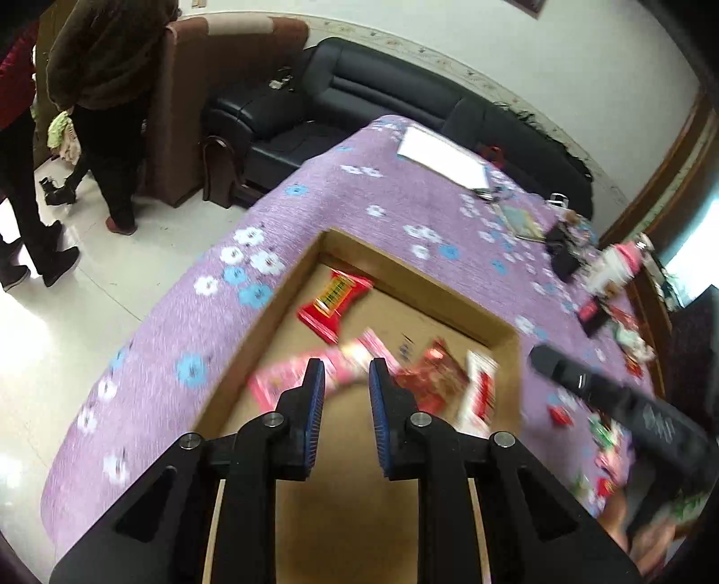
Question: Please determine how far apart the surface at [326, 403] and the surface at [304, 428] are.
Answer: about 10.7 cm

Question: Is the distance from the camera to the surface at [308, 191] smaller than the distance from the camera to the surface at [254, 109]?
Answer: yes

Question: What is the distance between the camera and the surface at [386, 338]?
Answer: about 21.5 cm

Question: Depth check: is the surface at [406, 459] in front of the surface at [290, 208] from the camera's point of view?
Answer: yes

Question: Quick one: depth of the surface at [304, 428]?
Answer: about 7.2 cm

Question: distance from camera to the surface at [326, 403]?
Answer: about 17.4 cm

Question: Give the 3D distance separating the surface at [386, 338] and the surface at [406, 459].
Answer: about 15.2 cm

